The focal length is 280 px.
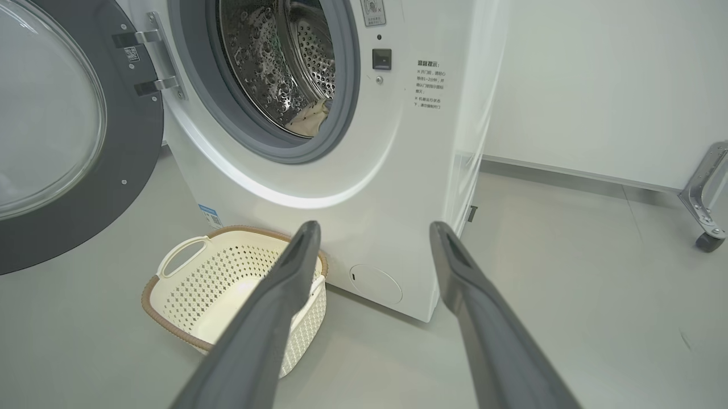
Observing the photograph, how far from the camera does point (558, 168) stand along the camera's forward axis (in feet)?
2.87

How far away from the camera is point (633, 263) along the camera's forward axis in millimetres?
667

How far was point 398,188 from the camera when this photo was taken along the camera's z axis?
38.6 centimetres

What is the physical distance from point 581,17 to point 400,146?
69.5 cm

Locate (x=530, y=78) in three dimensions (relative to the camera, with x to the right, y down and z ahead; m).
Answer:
(0.465, -0.406, 0.764)

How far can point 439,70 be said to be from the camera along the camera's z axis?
0.28m

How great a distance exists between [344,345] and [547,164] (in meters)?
0.83

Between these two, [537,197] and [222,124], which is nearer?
[222,124]

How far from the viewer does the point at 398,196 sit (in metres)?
0.39

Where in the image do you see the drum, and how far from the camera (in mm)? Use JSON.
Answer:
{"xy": [284, 69], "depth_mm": 663}

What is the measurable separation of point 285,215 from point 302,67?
390mm

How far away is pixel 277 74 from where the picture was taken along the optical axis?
63.9 cm

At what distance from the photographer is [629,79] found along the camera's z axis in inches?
26.47

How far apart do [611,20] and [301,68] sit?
74.6cm

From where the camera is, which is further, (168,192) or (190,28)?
(168,192)

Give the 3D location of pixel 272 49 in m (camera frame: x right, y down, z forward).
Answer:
(-0.211, -0.404, 0.641)

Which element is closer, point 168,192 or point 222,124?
point 222,124

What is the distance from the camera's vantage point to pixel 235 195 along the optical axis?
576mm

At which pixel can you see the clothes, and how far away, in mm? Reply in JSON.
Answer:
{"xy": [309, 120], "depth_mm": 560}
